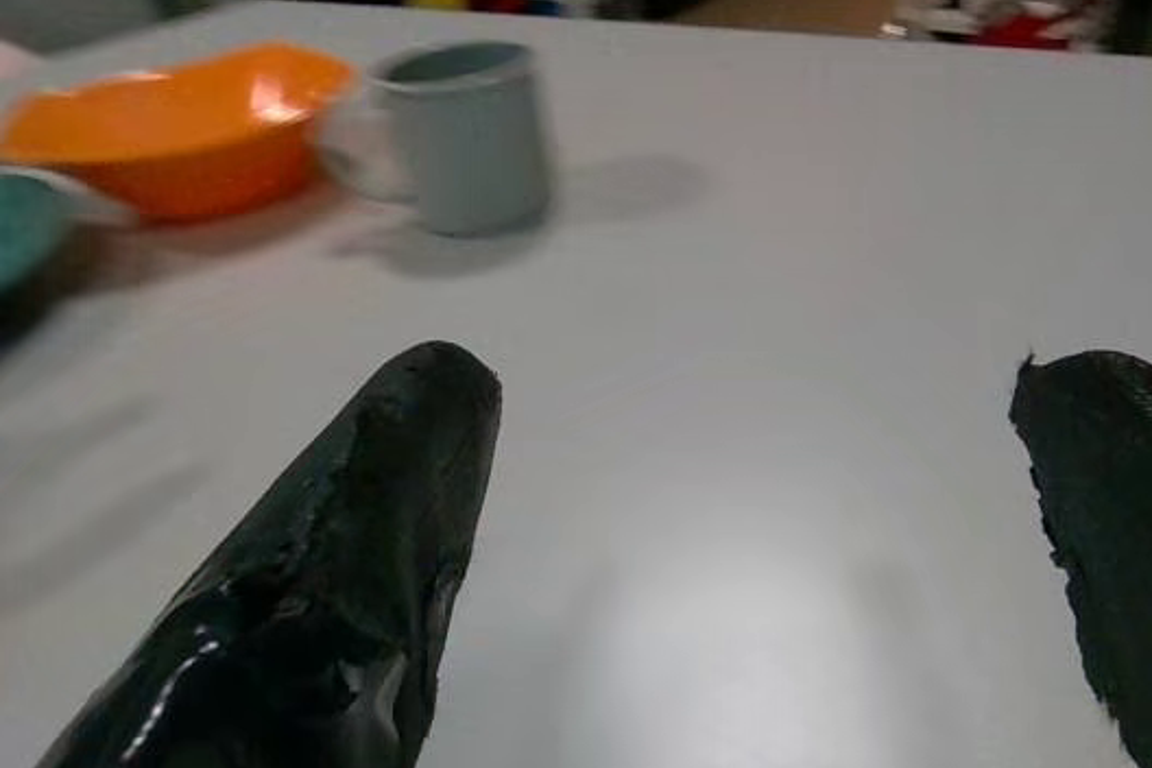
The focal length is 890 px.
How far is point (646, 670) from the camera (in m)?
0.225
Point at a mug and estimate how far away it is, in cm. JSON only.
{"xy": [439, 132], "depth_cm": 40.6}
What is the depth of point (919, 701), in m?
0.211
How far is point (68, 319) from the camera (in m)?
0.405
